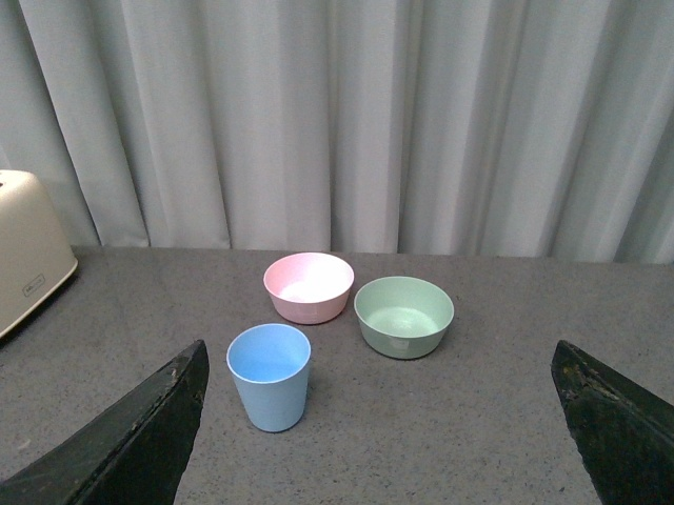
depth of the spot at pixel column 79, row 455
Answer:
Approximately 2.5 in
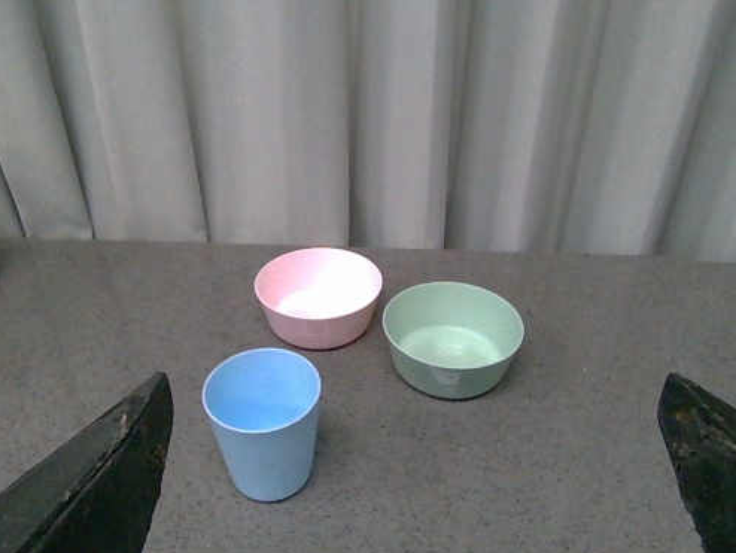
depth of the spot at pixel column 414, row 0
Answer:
Approximately 22.1 in
